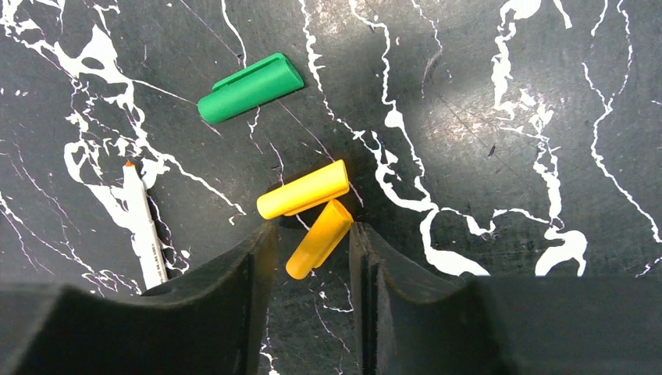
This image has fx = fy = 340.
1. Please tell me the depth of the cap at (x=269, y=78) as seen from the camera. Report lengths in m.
~0.121 m.
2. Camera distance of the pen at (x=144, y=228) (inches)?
~6.3 in.
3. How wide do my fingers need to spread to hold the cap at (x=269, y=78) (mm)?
~15 mm.
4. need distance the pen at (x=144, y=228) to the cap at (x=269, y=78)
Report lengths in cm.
~9.8 cm.
